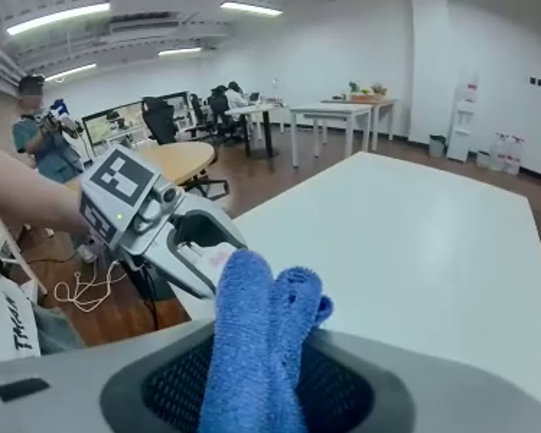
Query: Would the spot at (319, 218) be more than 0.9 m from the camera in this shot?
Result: Nope
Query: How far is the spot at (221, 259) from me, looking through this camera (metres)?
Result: 0.25 m
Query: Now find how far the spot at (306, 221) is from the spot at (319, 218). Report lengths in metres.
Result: 0.03 m
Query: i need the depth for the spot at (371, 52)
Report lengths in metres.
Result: 3.06 m
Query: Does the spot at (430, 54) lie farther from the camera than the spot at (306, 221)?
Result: Yep
